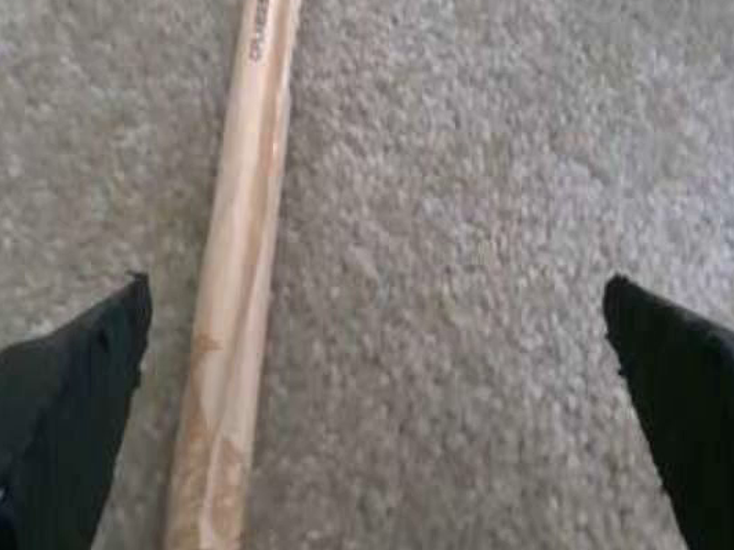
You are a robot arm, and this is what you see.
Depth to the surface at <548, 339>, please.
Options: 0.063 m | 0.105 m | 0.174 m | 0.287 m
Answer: 0.174 m
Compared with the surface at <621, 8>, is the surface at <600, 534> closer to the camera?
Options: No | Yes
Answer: Yes
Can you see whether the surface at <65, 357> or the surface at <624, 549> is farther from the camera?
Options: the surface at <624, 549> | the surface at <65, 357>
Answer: the surface at <624, 549>
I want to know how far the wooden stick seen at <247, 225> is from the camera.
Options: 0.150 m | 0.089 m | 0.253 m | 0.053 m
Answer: 0.150 m
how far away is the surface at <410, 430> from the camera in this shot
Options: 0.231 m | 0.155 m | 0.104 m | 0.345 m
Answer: 0.155 m
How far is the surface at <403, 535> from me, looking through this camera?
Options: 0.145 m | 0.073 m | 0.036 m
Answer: 0.145 m
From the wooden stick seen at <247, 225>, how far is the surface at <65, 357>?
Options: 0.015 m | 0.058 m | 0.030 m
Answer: 0.058 m
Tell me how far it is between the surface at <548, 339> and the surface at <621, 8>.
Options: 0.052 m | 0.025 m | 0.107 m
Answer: 0.107 m
